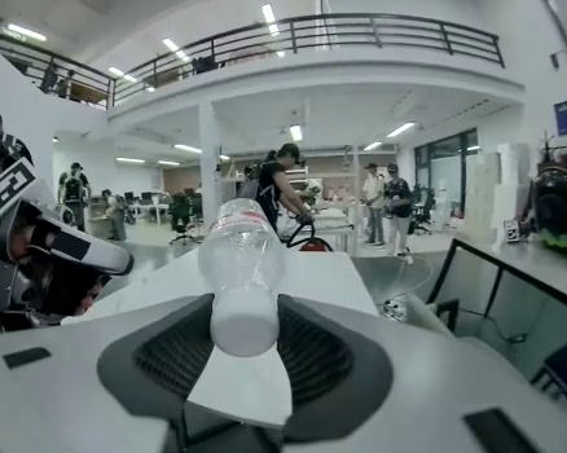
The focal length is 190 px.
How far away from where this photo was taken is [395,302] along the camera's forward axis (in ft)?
5.35

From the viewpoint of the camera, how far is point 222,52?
2354 mm

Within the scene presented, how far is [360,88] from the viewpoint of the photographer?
2419 millimetres

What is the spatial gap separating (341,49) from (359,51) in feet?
0.81

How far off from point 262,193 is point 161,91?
270.3 centimetres

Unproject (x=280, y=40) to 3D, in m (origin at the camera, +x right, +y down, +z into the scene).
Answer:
(0.072, -2.771, 2.210)

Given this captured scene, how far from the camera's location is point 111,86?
257.8 centimetres

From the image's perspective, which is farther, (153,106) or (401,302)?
(153,106)

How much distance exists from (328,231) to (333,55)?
2.41 meters

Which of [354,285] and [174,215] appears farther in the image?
[174,215]

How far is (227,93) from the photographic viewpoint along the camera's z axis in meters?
2.33

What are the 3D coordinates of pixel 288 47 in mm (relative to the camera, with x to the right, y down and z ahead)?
(180, -2643, 2243)

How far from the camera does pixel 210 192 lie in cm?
267.4

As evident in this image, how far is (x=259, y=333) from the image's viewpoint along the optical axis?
0.303ft

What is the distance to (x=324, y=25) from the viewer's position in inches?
82.31

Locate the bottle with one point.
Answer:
[241,253]

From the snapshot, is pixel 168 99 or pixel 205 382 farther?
pixel 168 99

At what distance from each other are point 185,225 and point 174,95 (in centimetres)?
274.2
